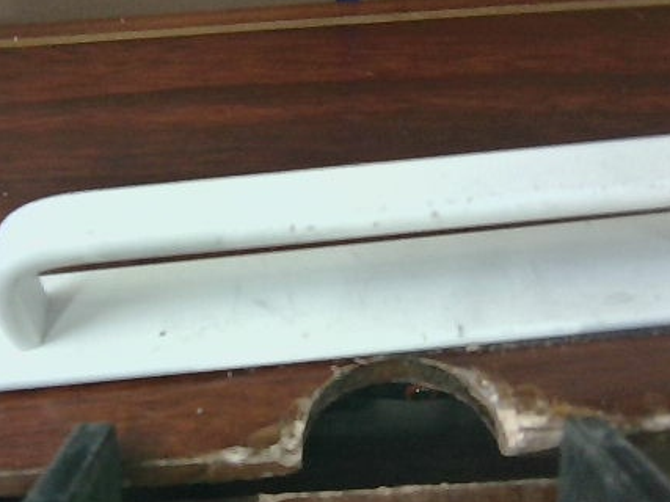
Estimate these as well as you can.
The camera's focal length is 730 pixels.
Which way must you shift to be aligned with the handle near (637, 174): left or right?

right

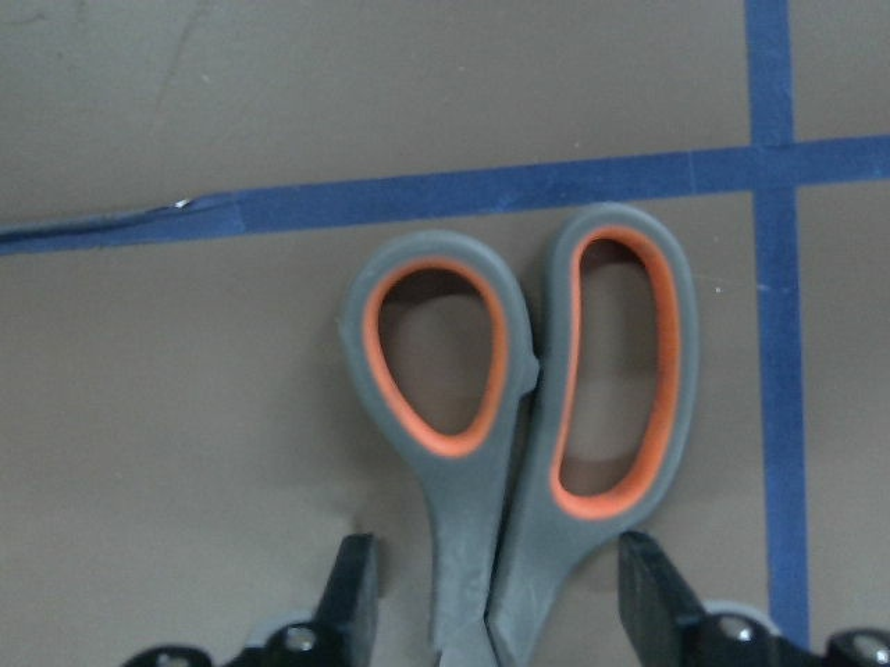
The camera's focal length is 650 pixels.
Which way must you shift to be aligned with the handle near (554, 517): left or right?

right

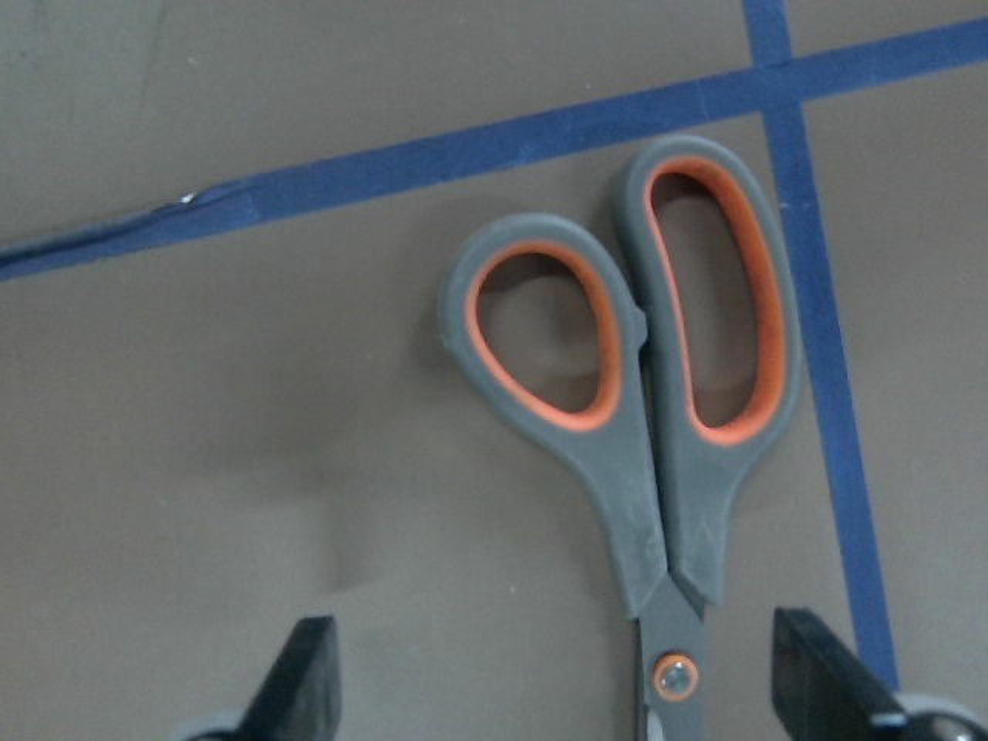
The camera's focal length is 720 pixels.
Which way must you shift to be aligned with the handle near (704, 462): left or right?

right

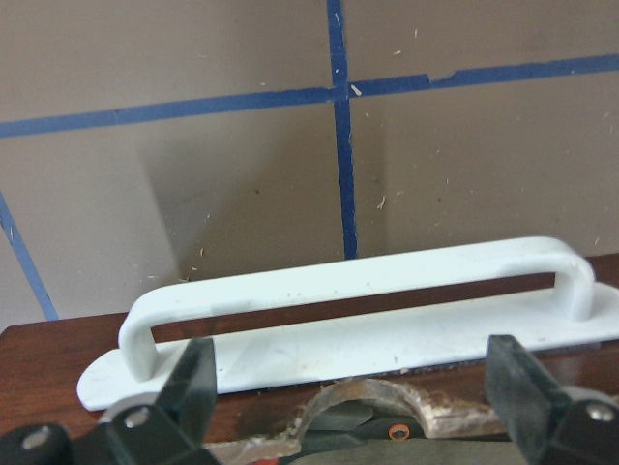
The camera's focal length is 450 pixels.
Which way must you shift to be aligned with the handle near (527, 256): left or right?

right

